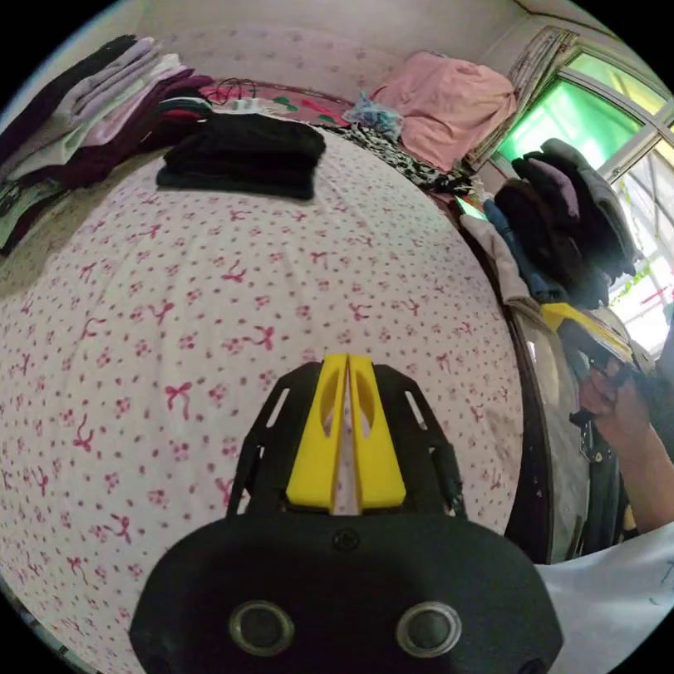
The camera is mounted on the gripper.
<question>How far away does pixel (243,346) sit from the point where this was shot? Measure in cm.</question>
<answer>15.8 centimetres</answer>
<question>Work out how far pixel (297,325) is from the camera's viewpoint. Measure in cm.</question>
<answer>18.0 centimetres</answer>
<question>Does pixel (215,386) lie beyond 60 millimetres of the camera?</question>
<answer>Yes</answer>
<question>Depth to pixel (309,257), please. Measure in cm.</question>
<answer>21.8 centimetres</answer>
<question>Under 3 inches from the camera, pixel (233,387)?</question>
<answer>No</answer>
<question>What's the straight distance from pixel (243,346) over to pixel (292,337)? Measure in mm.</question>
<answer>36 millimetres</answer>
